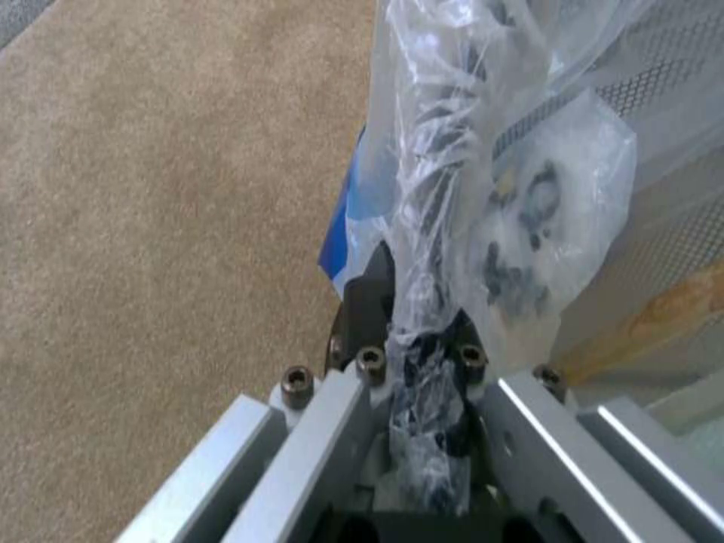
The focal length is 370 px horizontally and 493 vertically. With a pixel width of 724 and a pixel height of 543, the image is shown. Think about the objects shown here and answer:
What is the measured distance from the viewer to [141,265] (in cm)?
37.9

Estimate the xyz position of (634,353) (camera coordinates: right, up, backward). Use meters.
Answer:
(0.150, -0.033, -0.200)

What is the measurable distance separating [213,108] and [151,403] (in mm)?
282

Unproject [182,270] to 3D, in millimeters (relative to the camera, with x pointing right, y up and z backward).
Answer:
(-187, 2, -384)

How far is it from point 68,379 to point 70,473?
2.49 inches

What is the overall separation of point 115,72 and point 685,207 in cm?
57.9

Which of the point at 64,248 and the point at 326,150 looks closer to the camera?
the point at 64,248

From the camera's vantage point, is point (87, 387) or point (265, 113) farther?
point (265, 113)

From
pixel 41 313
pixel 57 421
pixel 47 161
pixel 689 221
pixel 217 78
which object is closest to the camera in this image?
pixel 689 221

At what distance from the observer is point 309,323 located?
0.39 meters

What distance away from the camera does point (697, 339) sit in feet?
0.60

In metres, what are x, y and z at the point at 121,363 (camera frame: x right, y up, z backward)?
(-0.225, -0.064, -0.341)

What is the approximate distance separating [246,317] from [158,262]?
4.05 inches

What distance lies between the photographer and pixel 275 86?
0.50 m

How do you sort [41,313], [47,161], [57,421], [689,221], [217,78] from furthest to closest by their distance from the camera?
[217,78] > [47,161] > [41,313] > [57,421] > [689,221]

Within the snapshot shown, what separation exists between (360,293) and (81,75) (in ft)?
1.70

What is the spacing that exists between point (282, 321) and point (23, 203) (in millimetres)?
289

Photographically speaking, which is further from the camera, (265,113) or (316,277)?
(265,113)

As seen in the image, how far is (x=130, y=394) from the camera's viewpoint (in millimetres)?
333

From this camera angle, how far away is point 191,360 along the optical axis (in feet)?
1.16

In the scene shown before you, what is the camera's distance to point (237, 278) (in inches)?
15.38

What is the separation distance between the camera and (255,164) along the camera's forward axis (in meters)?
0.45

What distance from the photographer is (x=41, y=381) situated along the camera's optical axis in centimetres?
32.5
